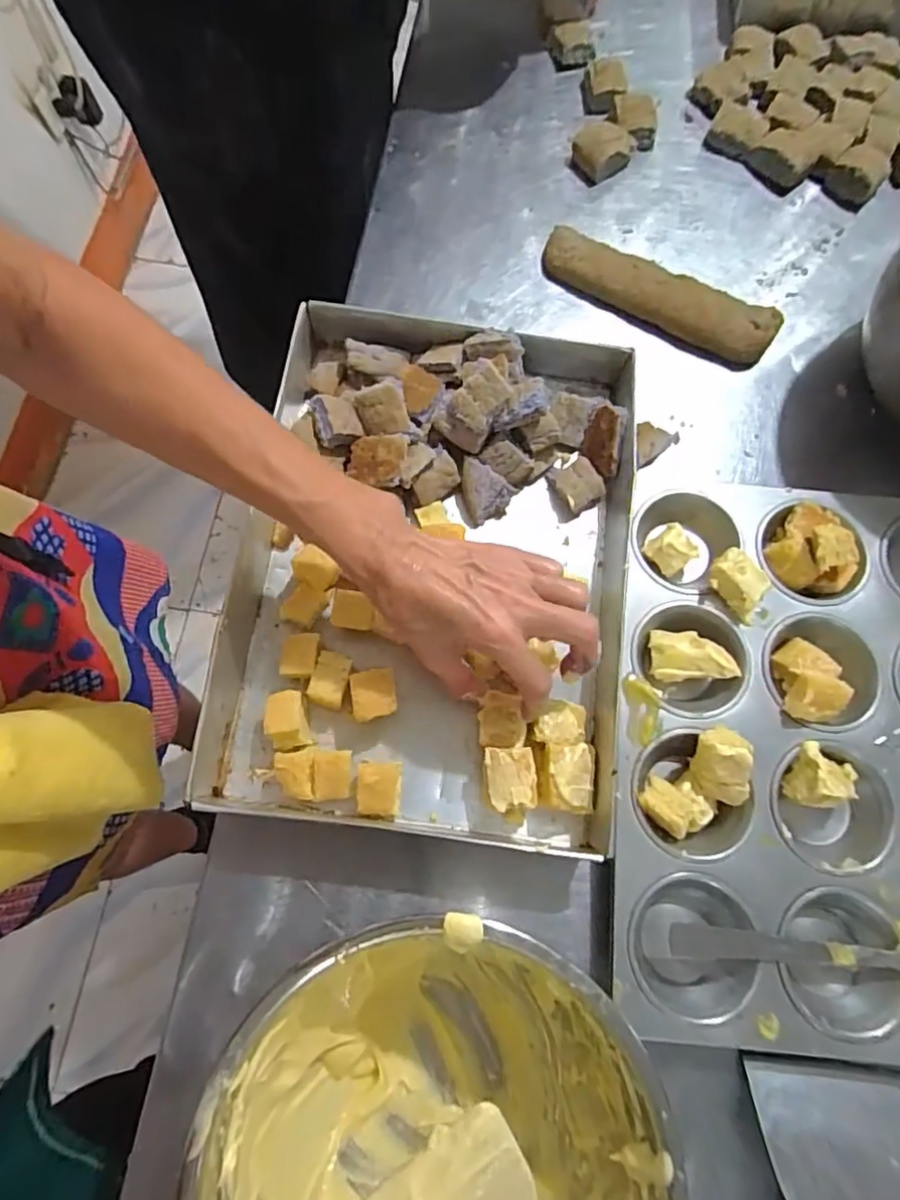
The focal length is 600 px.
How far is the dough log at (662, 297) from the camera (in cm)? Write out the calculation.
Endpoints: (541, 253), (771, 344)
Physical span ≈ 19.1 cm
Span in the image = √((771 − 541)² + (344 − 253)²) = 247 px
Distance from the camera = focal length × physical span / span in the image = 600 × 19.1 / 247 = 46.4 cm
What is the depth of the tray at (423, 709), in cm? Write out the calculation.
Endpoints: (466, 325), (398, 831)
Physical span ≈ 32.8 cm
Span in the image = √((466 − 398)² + (831 − 325)²) = 511 px
Distance from the camera = focal length × physical span / span in the image = 600 × 32.8 / 511 = 38.5 cm
